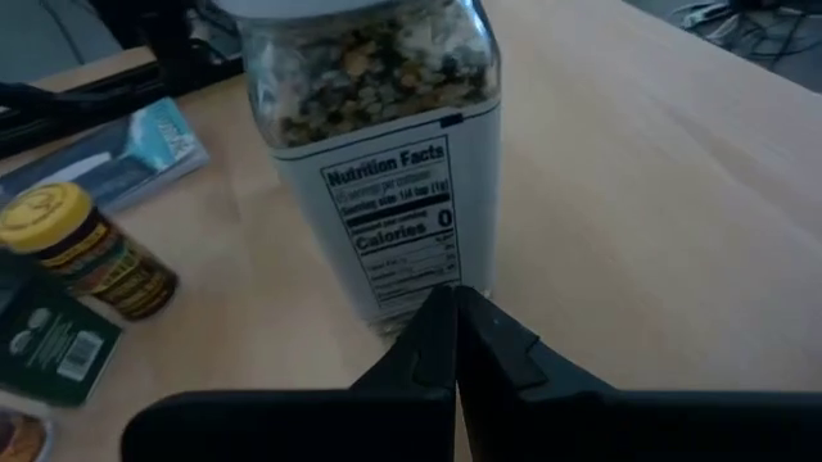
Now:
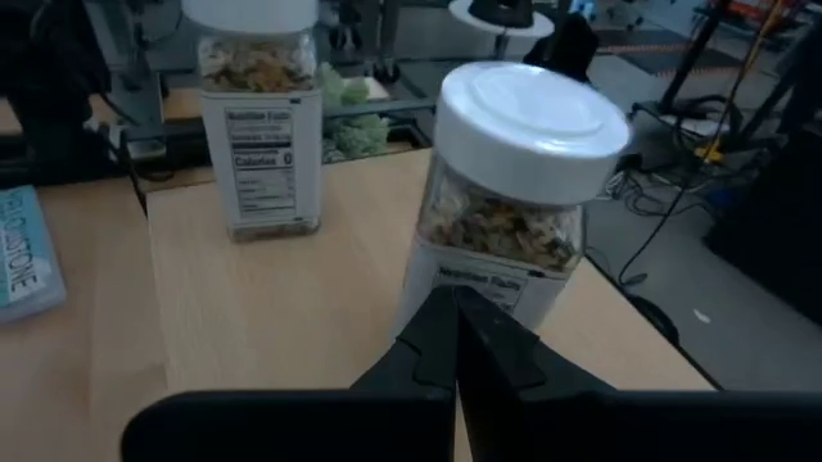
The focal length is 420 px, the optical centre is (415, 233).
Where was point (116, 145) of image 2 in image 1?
[215, 53]
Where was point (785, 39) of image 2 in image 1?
out of view
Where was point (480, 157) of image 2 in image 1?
out of view
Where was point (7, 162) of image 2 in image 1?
[149, 81]
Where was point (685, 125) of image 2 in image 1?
out of view
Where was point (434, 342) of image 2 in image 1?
on the gripper
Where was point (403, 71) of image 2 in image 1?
out of view
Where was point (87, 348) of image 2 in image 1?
[231, 184]
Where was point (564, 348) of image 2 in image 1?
[555, 37]
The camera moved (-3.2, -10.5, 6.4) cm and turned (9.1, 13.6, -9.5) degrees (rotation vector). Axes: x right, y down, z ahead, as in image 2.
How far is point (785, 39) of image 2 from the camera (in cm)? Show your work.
Match in image 1: out of view, so can't triangulate
Estimated depth ≈ 301.6 cm
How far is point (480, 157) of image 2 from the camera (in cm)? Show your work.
Match in image 1: out of view, so can't triangulate
Estimated depth ≈ 9.1 cm
